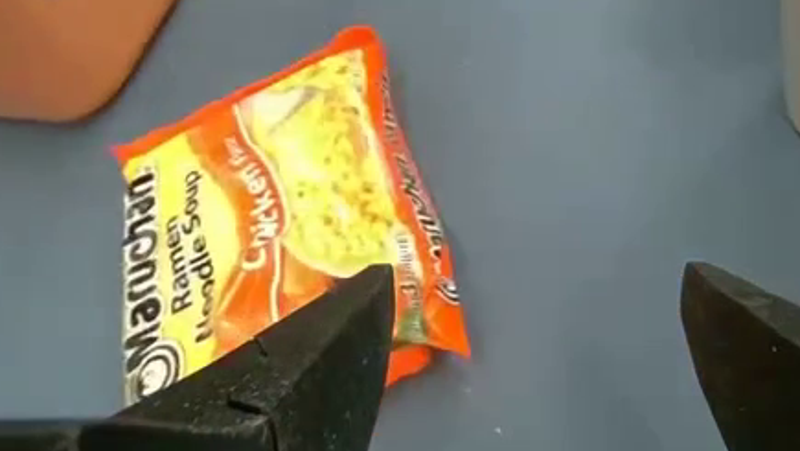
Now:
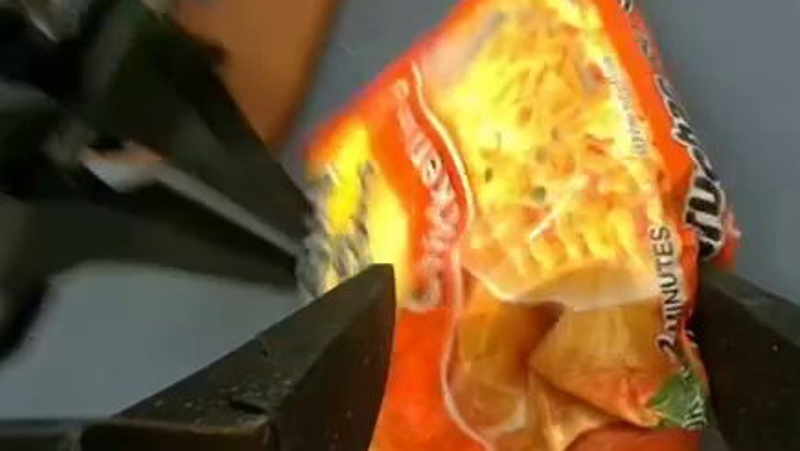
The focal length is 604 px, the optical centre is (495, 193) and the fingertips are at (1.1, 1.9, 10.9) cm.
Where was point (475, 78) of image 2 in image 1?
[291, 129]
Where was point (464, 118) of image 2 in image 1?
[282, 154]
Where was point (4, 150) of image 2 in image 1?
out of view
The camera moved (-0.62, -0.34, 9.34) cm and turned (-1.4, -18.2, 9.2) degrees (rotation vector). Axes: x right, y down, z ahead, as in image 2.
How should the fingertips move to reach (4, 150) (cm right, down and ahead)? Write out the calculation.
Match in image 1: out of view, so can't triangulate
Depth by eye ≈ 14.5 cm
Right of the camera ≈ -12.0 cm
Down from the camera ≈ -1.1 cm
From the fingertips = (right, down, depth) - fingertips = (-12.0, -1.1, 14.5) - (1.1, 1.9, 10.9) = (-13.1, -3.0, 3.6) cm
Would closing now pinch that exact spot? no
